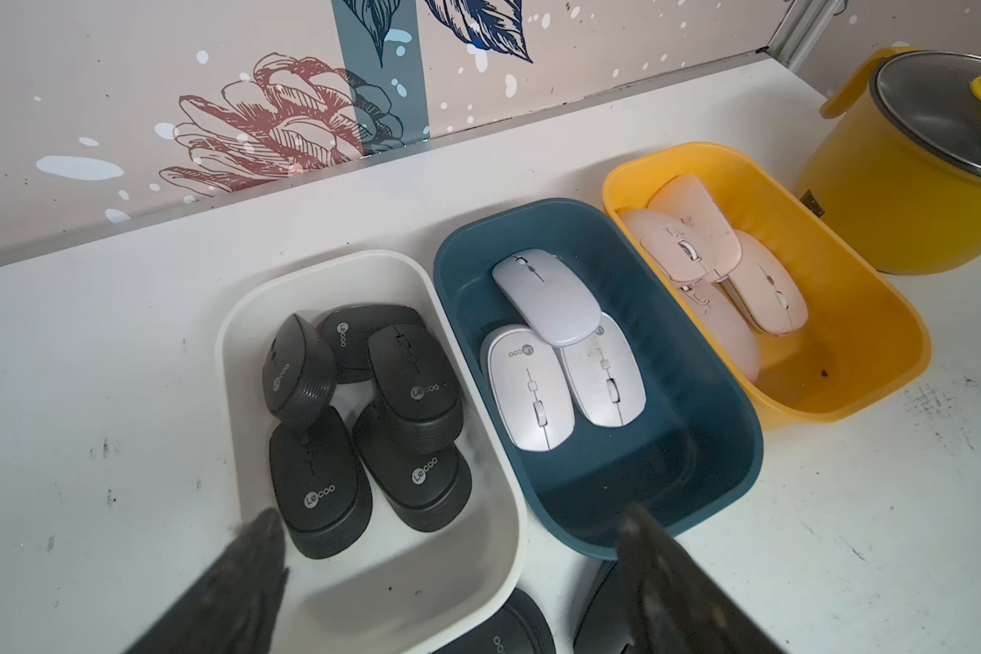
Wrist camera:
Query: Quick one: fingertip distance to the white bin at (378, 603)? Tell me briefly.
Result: Close to 23.4 centimeters.
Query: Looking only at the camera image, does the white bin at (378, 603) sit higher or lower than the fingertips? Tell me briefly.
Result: In the camera image, the white bin at (378, 603) appears lower than the fingertips.
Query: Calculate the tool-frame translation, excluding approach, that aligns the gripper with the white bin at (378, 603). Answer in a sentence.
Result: It's 4.5 centimeters left and 20.8 centimeters down in the gripper's frame.
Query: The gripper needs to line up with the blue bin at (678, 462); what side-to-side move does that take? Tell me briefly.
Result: About 17.4 centimeters right.
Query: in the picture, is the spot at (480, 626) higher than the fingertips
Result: No.
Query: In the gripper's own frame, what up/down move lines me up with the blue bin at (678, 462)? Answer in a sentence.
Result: The up/down offset of the blue bin at (678, 462) from the tool axis, in the gripper frame, is 16.7 centimeters down.
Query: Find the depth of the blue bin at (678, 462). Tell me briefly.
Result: Around 31.9 centimeters.
